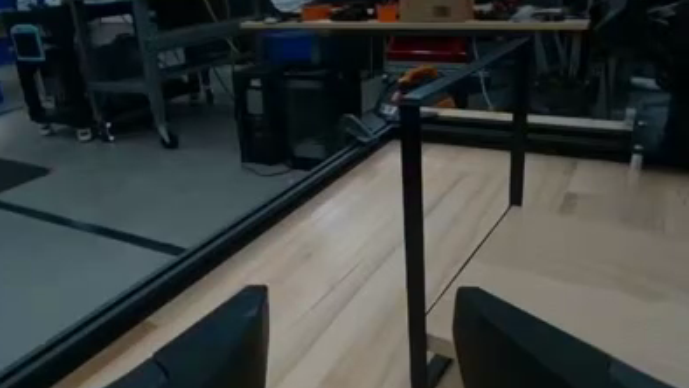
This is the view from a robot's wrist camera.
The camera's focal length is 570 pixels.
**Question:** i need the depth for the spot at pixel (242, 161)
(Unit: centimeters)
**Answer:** roughly 334.5 cm

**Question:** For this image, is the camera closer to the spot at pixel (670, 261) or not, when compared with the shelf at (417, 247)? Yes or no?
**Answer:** no

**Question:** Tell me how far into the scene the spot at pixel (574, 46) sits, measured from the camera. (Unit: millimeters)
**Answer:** roughly 2939 mm

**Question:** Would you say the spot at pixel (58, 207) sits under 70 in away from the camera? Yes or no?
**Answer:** no

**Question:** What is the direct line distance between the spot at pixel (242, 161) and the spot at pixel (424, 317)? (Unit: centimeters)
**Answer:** roughly 311.0 cm

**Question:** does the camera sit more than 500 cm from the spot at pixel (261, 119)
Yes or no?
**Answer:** no

